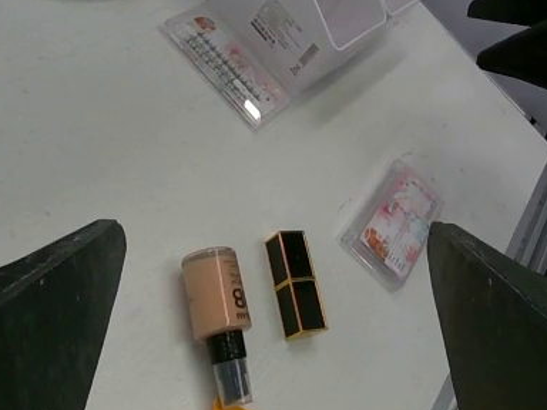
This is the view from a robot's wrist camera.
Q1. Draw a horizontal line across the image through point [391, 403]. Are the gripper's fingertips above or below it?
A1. Above

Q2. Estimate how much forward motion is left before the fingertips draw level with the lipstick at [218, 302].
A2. ~73 millimetres

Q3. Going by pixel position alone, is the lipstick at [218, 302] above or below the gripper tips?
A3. Below

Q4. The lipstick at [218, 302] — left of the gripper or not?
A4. Yes

